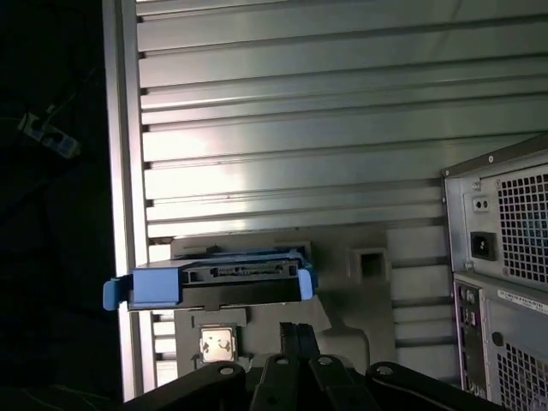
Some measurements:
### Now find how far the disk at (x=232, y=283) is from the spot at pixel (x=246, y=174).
Straight-line distance, the spot at pixel (x=246, y=174) to the disk at (x=232, y=283): 17.7cm.

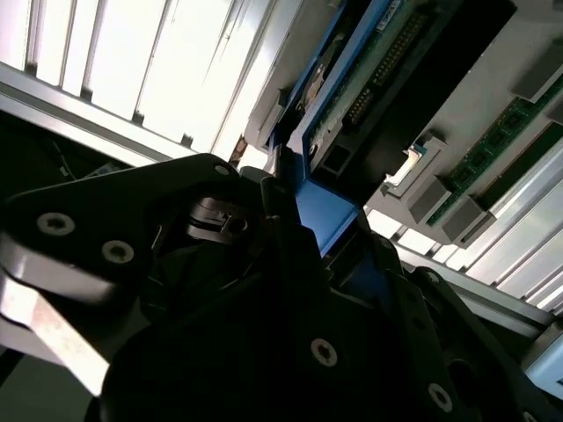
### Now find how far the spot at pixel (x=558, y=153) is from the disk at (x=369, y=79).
Straight-line distance, the disk at (x=369, y=79) to the spot at pixel (x=558, y=153): 24.5cm.

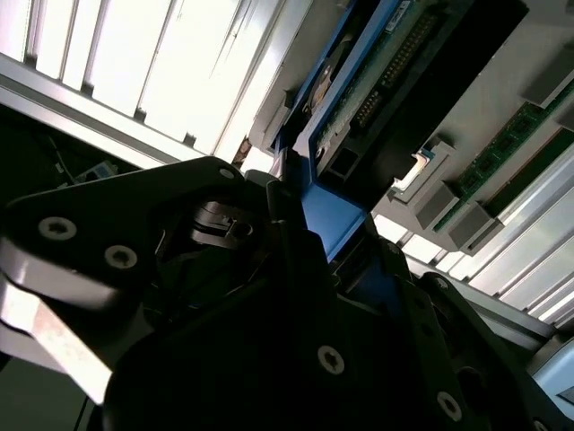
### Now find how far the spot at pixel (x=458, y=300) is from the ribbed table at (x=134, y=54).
Straight-line distance, the ribbed table at (x=134, y=54) to the spot at pixel (x=458, y=300): 24.6cm.

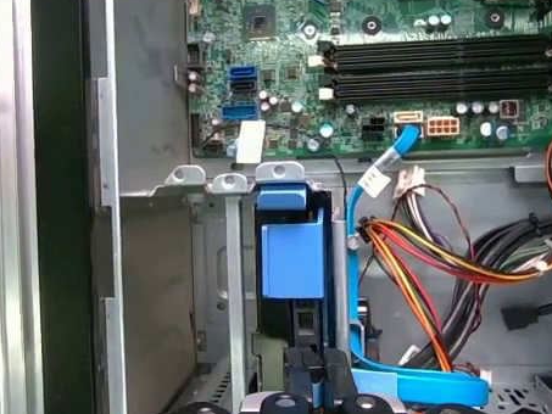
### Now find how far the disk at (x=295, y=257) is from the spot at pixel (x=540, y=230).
Straight-line distance, the spot at pixel (x=540, y=230) to the disk at (x=295, y=257): 15.7cm.

